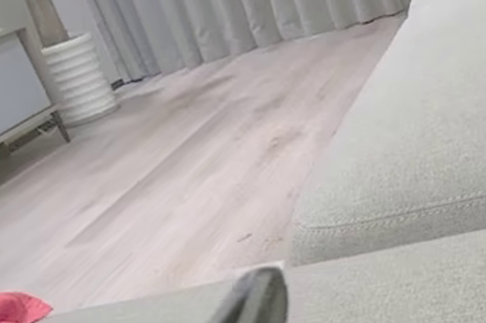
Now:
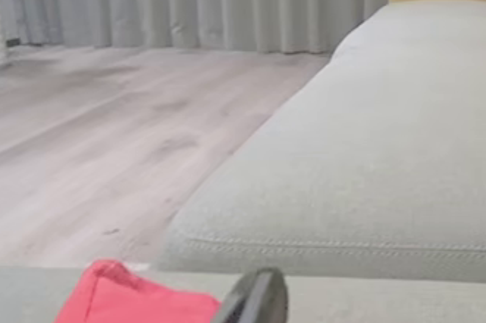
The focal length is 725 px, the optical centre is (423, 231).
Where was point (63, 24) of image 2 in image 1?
[155, 54]
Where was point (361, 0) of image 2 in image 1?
out of view
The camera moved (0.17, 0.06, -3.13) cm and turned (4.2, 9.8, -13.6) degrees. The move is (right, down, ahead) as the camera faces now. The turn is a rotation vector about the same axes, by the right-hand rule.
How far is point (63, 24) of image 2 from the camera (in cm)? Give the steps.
Match in image 1: (155, 54)
Lens distortion: small
With the camera's turn undone = (155, 54) rotated by (-4.2, -9.8, 13.6) degrees = (59, 22)
Disparity in x = 59 − 63 = -4 px, too small to triangulate
Depth ≈ 376.6 cm
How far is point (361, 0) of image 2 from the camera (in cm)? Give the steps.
Match in image 1: out of view, so can't triangulate
Depth ≈ 363.2 cm
